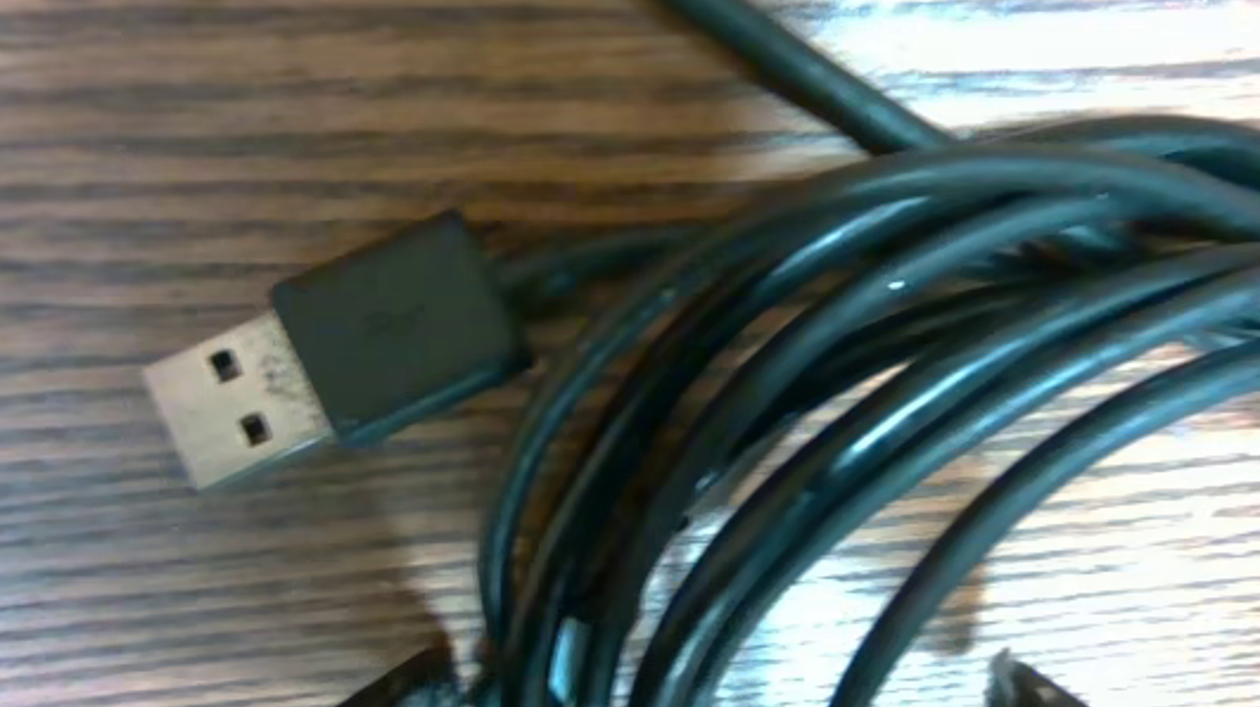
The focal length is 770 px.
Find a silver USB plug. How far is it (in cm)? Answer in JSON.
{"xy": [231, 387], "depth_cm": 7.3}
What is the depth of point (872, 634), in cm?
8.0
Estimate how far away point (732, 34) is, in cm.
6.6
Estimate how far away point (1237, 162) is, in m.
0.07
